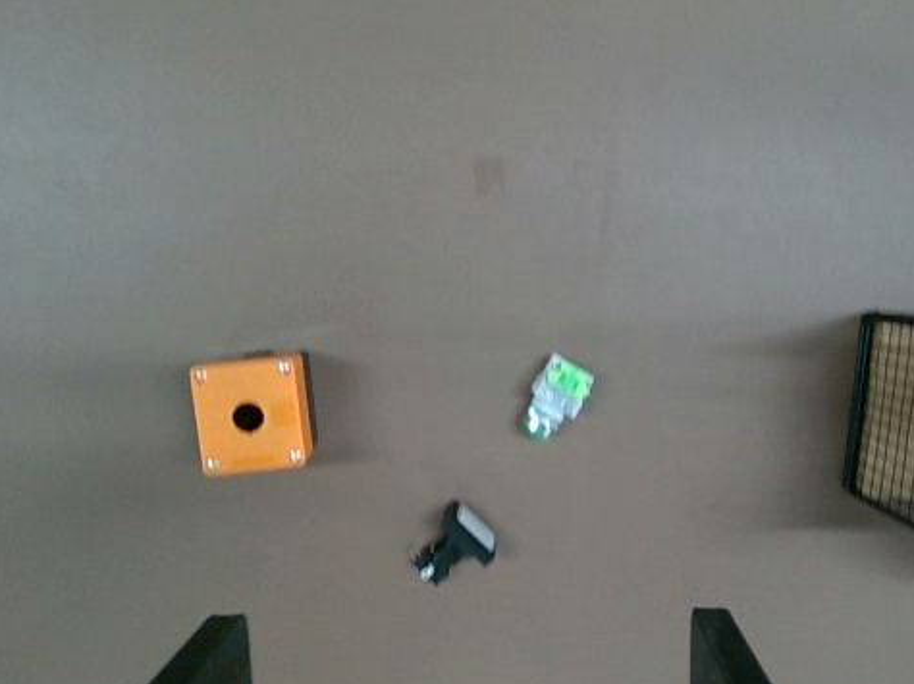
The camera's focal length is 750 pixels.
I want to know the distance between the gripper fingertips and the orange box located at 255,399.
39.7 cm
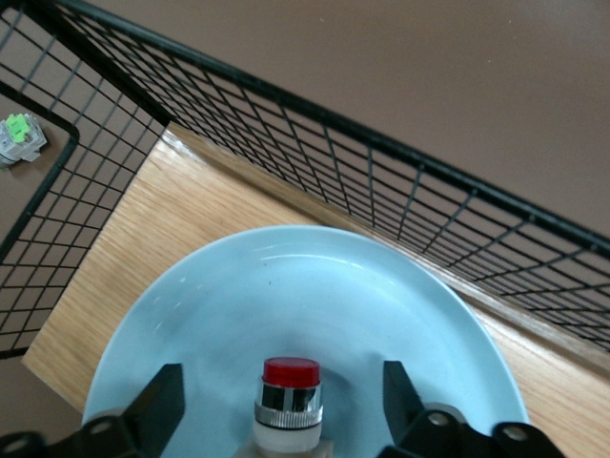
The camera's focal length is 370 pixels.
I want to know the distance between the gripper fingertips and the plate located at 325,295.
3.9 cm
